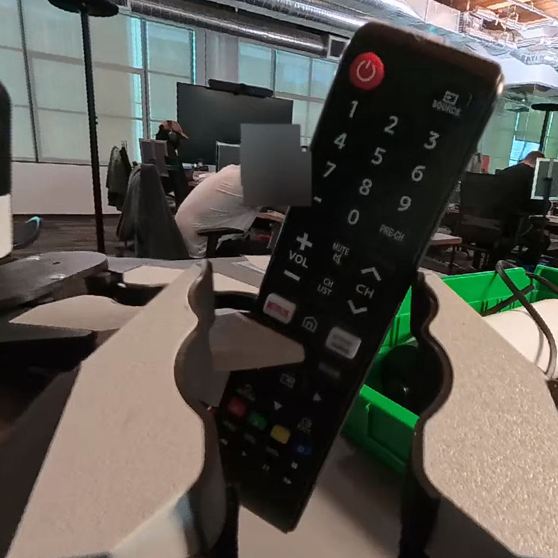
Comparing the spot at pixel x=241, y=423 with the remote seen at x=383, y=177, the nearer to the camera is the remote seen at x=383, y=177.
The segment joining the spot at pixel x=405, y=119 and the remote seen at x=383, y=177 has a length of 1.6 cm.
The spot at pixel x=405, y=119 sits 12.8 cm from the camera.
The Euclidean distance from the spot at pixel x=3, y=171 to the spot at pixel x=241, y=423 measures 15.0 cm.
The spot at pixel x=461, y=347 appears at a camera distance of 9.8 cm.
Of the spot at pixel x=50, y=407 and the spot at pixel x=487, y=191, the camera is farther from the spot at pixel x=487, y=191.
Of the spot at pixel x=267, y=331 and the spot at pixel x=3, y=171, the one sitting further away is the spot at pixel x=3, y=171.
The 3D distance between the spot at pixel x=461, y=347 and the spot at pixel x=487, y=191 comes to 421.3 cm.
